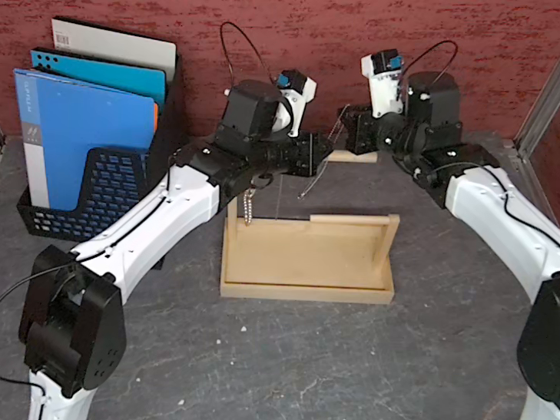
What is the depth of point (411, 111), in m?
0.720
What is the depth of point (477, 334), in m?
0.954
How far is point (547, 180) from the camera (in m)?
1.202
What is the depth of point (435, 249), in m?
1.059
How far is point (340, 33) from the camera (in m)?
1.056
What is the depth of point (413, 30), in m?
1.056
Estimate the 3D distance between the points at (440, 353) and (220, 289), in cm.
38.5
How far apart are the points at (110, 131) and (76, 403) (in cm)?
44.1
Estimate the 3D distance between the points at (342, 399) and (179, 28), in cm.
71.2
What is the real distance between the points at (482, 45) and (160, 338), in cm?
81.9
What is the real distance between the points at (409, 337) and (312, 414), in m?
0.218
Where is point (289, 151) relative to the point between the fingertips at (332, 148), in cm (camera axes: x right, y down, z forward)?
-7.5, 1.2, -9.2
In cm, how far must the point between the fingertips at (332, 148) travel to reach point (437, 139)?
18.3
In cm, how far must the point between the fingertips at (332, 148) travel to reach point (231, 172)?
26.1
